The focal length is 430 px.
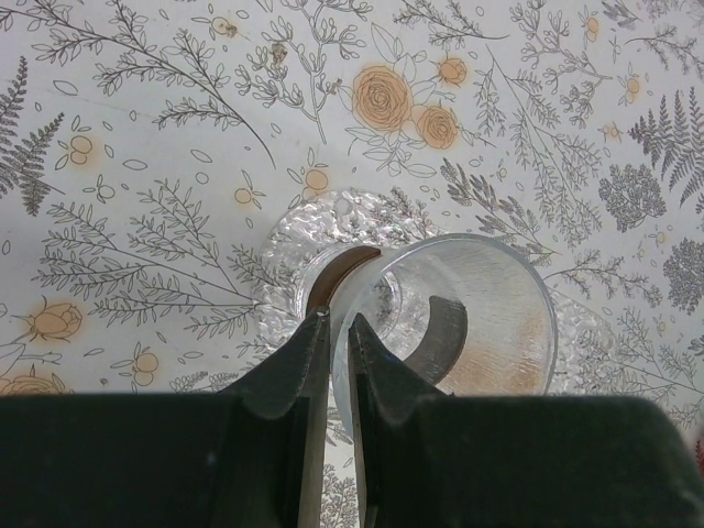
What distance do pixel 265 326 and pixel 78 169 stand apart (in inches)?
4.67

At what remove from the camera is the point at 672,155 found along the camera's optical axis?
0.35 meters

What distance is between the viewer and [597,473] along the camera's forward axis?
1.19 inches

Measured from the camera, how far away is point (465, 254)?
0.16 metres

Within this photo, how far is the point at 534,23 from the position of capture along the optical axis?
298 mm

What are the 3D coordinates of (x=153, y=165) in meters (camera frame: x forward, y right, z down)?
(0.214, -0.095, -0.051)

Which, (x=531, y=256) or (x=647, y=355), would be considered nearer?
(x=531, y=256)

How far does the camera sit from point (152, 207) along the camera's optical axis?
0.21 m

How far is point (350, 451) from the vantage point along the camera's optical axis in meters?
0.25

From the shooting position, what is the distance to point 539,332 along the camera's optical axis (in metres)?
0.16

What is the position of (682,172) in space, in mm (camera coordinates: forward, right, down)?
(354, 282, -79)

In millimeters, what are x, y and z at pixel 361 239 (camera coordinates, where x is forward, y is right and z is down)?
(253, 10, -17)

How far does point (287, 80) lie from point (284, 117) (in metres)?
0.02

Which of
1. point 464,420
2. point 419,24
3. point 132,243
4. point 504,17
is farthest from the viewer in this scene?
point 504,17

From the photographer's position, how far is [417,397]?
0.251 feet

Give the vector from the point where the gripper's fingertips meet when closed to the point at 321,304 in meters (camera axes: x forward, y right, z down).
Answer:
(0.028, -0.008, -0.003)

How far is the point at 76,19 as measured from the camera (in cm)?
20.2

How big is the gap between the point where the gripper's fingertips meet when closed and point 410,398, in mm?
75

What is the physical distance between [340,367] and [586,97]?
0.961ft

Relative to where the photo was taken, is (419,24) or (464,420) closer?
(464,420)

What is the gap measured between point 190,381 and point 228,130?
13.2 cm

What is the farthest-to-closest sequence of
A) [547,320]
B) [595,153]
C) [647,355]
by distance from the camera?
[647,355] > [595,153] > [547,320]

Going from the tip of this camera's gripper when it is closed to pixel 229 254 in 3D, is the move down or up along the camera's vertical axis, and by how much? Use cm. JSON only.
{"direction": "up", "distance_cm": 2.5}

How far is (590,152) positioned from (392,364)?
0.987 feet

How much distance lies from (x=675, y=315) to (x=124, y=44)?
435mm

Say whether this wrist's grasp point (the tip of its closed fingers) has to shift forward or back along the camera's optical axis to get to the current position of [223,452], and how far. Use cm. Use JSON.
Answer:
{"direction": "back", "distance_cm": 11.2}

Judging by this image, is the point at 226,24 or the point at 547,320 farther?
the point at 226,24
